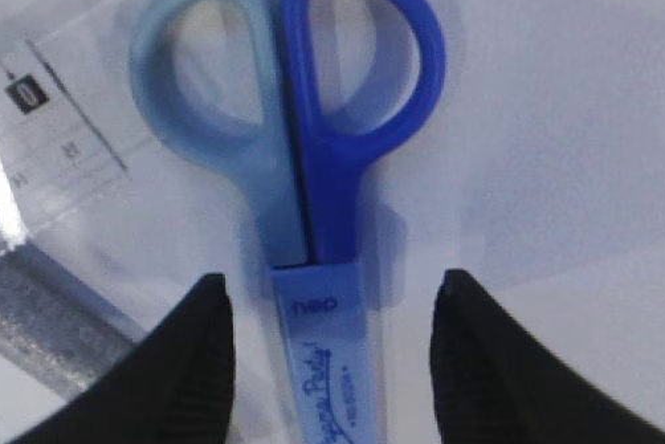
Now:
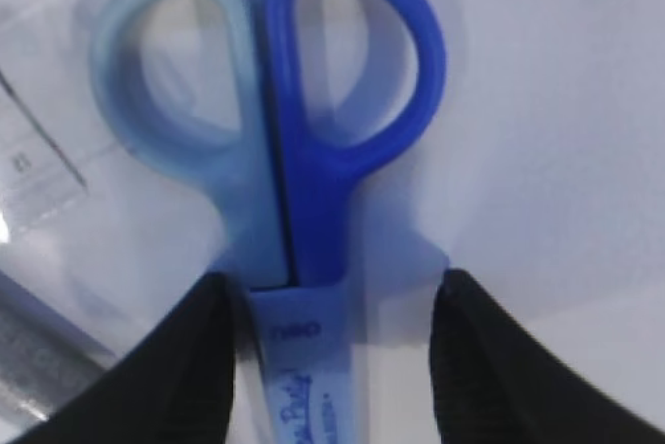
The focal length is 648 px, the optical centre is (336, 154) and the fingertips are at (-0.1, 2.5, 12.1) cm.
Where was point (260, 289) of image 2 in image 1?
[281, 267]
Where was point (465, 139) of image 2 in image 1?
[466, 128]
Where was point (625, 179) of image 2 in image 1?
[619, 162]
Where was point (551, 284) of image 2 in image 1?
[551, 261]
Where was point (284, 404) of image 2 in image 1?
[306, 377]
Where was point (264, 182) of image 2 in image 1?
[284, 170]
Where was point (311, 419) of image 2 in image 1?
[332, 391]
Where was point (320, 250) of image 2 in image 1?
[335, 230]
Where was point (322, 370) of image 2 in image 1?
[340, 343]
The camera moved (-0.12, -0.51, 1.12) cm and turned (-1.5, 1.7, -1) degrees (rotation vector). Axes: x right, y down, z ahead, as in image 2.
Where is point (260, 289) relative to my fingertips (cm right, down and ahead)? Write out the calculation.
Match in image 1: (281, 267)
Lens distortion: small
With the camera's turn undone = (281, 267) rotated by (1.5, -1.7, 1) degrees = (260, 249)
Parallax in y = 249 - 289 = -40 px
Pixels from centre = 249 - 154 = 95 px
Depth = (focal length · move down - pixels from centre · move ahead) / parallax = (648 · (-0.51) - 95 · 1.12) / (-40) = (-330.48 - 106.4) / (-40) = -436.88 / (-40) = 10.9 cm
Right of the camera = (x - centre x) · depth / focal length = (260 - 336) · 10.9 / 648 = -1.3 cm
Down from the camera = (y - centre y) · depth / focal length = (289 - 154) · 10.9 / 648 = 2.3 cm
Offset = (right, down, depth) - fingertips = (-1.3, 2.3, 10.9) - (-0.1, 2.5, 12.1) = (-1.2, -0.2, -1.2) cm
Between the fingers? yes
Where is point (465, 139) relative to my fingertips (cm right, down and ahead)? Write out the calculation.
Match in image 1: (466, 128)
Lens distortion: small
With the camera's turn undone = (466, 128) rotated by (1.5, -1.7, 1) degrees = (447, 113)
Parallax in y = 113 - 139 = -26 px
Pixels from centre = 113 - 154 = -41 px
Depth = (focal length · move down - pixels from centre · move ahead) / parallax = (648 · (-0.51) - (-41) · 1.12) / (-26) = (-330.48 - (-45.92)) / (-26) = -284.56 / (-26) = 10.9 cm
Right of the camera = (x - centre x) · depth / focal length = (465 - 336) · 10.9 / 648 = 2.2 cm
Down from the camera = (y - centre y) · depth / focal length = (139 - 154) · 10.9 / 648 = -0.3 cm
Offset = (right, down, depth) - fingertips = (2.2, -0.3, 10.9) - (-0.1, 2.5, 12.1) = (2.3, -2.8, -1.2) cm
Between the fingers? no
